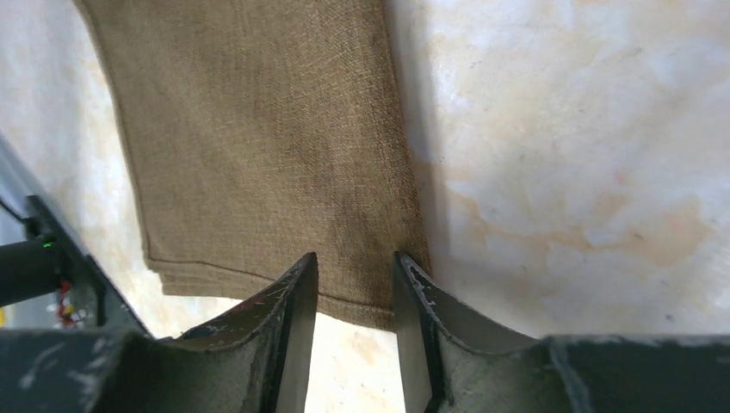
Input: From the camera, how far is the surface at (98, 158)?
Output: Somewhere near 32.0 cm.
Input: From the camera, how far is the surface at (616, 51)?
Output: Somewhere near 10.0 cm.
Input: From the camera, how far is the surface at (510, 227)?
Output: Somewhere near 12.6 cm.
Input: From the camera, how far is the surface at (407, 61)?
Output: Somewhere near 13.6 cm.
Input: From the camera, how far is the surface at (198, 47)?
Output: Somewhere near 19.8 cm.
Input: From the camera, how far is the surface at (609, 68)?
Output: Somewhere near 10.2 cm.
